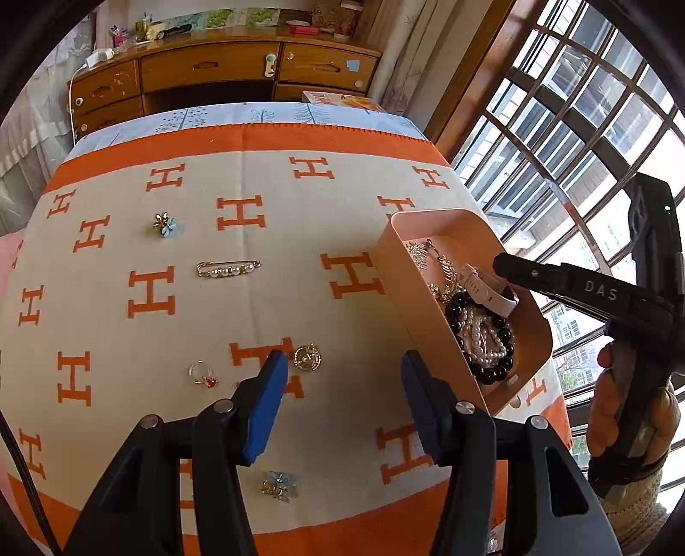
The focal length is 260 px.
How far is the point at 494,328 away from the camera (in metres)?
0.227

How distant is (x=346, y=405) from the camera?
17.4cm

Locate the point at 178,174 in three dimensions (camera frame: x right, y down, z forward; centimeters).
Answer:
(-18.3, -13.1, 23.6)

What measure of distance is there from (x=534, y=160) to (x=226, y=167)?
0.697 meters

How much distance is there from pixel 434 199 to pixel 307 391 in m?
0.280

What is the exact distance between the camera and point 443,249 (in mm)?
269

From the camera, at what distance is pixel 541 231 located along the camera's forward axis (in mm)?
1482

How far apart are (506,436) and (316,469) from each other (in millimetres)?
133

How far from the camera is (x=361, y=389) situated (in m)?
0.182

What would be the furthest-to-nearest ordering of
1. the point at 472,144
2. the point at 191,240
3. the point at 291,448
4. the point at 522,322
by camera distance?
the point at 472,144 → the point at 522,322 → the point at 191,240 → the point at 291,448

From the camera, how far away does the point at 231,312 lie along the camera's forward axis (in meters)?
0.185

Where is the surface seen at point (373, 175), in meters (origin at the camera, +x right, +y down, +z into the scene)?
(0.041, -0.144, 0.305)

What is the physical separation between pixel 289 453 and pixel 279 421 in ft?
0.076

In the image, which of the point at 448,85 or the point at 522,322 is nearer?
the point at 522,322

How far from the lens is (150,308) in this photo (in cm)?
16.7

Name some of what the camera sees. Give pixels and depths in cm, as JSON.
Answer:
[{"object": "gold pendant", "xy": [306, 357], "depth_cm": 18.3}]

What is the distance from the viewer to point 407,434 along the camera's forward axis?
0.565ft

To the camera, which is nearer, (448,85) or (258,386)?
(258,386)
